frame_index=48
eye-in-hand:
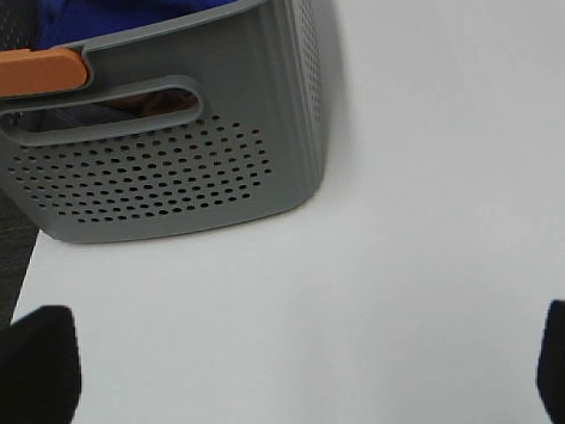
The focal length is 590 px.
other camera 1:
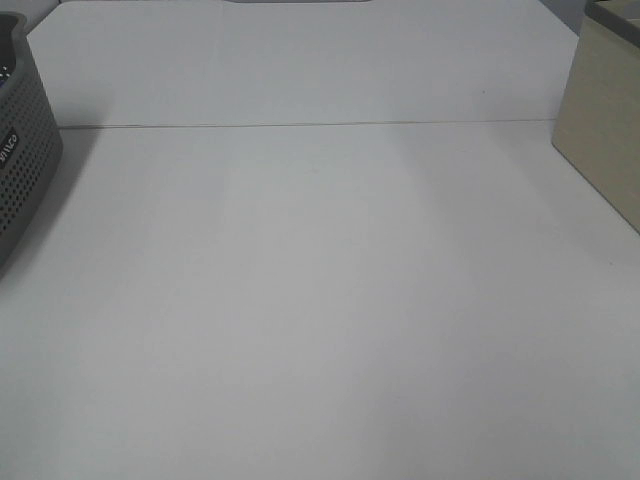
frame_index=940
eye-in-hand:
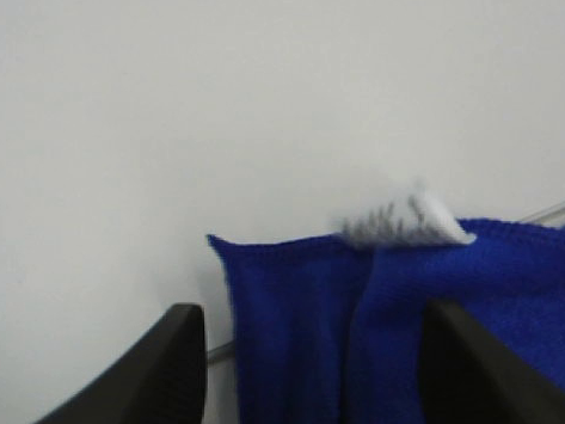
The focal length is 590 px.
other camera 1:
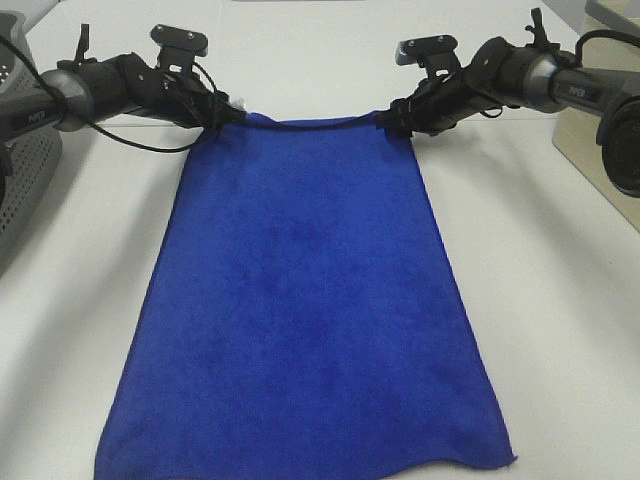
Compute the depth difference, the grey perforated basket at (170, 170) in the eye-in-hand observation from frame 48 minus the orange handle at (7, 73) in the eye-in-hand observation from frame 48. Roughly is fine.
approximately 8 cm
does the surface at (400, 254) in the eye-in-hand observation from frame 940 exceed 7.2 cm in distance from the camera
yes
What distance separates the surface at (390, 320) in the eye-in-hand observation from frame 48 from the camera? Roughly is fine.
approximately 39 cm
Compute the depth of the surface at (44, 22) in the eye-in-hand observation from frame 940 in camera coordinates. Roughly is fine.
approximately 27 cm
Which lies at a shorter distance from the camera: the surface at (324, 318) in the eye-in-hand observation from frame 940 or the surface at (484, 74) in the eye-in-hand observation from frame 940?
the surface at (324, 318) in the eye-in-hand observation from frame 940
